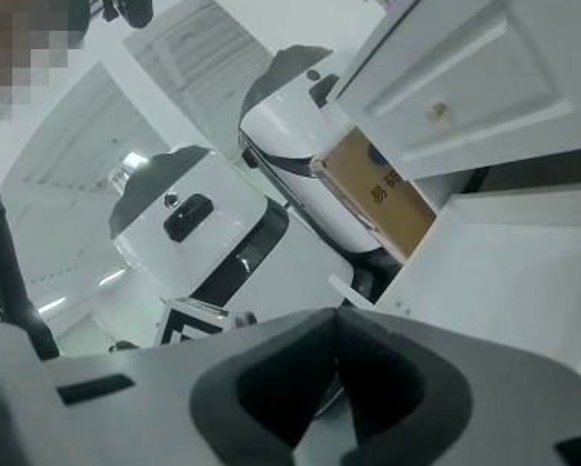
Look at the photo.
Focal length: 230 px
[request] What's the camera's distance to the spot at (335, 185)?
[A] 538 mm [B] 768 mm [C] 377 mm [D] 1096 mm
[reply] [A] 538 mm
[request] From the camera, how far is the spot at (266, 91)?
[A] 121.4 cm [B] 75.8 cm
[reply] [B] 75.8 cm
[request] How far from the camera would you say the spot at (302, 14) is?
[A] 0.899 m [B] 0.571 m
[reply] [A] 0.899 m
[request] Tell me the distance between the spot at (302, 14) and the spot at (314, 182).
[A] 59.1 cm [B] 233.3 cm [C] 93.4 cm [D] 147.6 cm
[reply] [C] 93.4 cm
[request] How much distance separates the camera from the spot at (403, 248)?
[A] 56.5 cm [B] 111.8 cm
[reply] [A] 56.5 cm
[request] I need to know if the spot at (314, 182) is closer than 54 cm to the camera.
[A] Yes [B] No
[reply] [B] No
